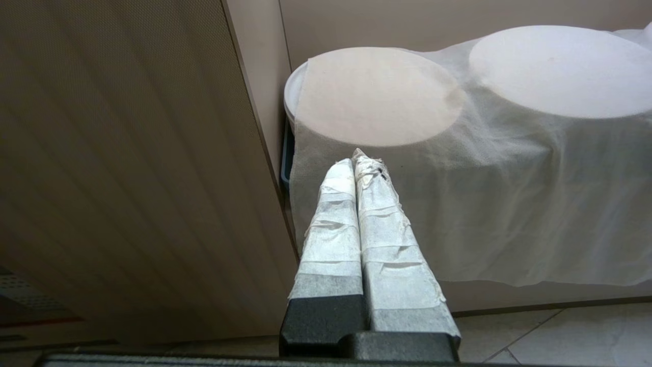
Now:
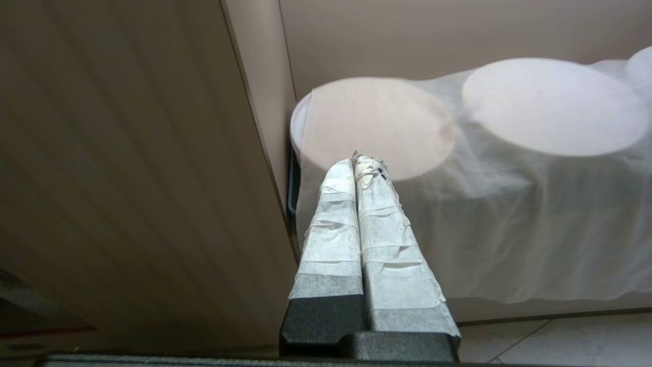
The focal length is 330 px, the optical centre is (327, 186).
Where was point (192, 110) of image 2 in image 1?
[169, 51]
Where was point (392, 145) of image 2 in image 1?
[395, 111]
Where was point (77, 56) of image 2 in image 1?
out of view
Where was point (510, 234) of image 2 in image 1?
[523, 208]
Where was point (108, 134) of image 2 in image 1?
[75, 81]
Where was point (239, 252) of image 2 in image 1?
[228, 227]
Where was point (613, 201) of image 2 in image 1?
[636, 170]
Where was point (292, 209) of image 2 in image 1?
[286, 179]
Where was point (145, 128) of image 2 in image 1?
[117, 74]
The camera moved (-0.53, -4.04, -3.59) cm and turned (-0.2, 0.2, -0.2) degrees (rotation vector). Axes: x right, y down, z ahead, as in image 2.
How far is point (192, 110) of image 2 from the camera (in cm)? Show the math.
In image 1: (169, 51)
Lens distortion: small
With the camera's turn undone = (169, 51) rotated by (0.2, -0.2, 0.2) degrees = (168, 49)
Shift in y = 49 - 110 = -61 px
Pixels from centre = 49 - 186 = -137 px
Depth = (focal length * move down - pixels from centre * move ahead) / shift = (330 * (-4.04) - (-137) * (-3.59)) / (-61) = (-1333.2 - 491.83) / (-61) = -1825.03 / (-61) = 29.9 cm
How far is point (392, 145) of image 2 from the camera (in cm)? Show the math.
In image 1: (395, 111)
Lens distortion: small
With the camera's turn undone = (395, 111) rotated by (0.2, -0.2, 0.2) degrees = (394, 110)
Shift in y = 110 - 145 = -35 px
Pixels from centre = 110 - 186 = -76 px
Depth = (focal length * move down - pixels from centre * move ahead) / shift = (330 * (-4.04) - (-76) * (-3.59)) / (-35) = (-1333.2 - 272.84) / (-35) = -1606.04 / (-35) = 45.9 cm
